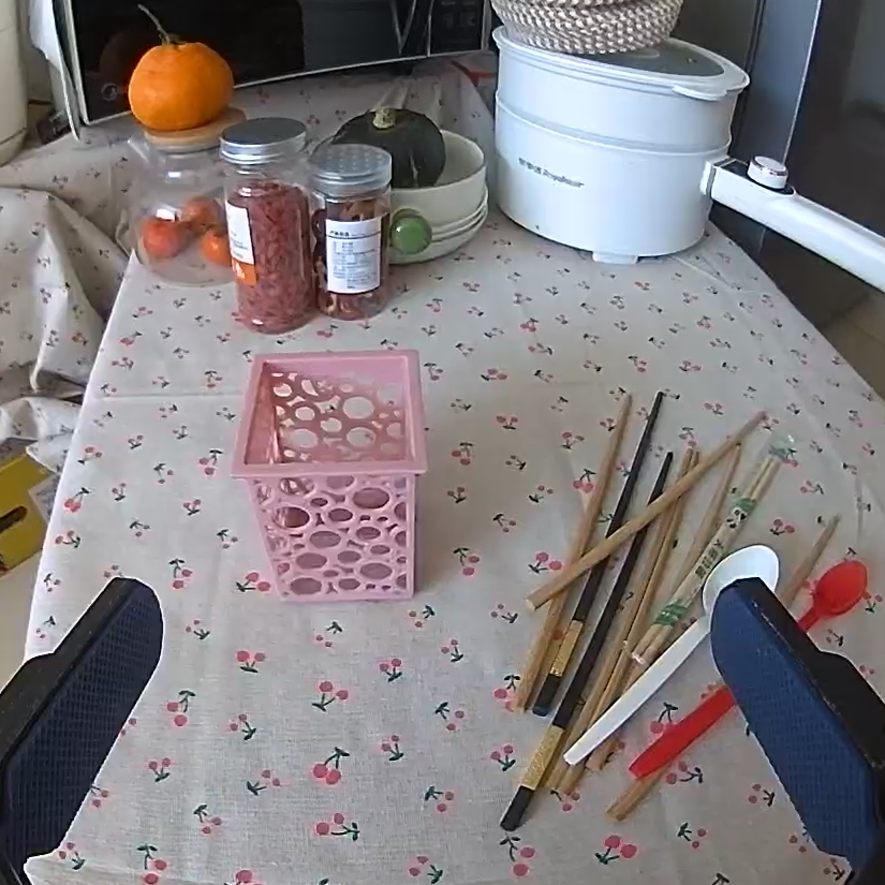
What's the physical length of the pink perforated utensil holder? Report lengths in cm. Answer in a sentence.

I'd say 12.0 centimeters.

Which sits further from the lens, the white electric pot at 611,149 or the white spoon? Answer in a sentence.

That's the white electric pot.

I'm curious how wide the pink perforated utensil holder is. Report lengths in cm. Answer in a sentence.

I'd estimate 7.2 centimeters.

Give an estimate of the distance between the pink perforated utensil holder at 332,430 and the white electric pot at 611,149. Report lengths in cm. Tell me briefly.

33.5 centimeters or so.

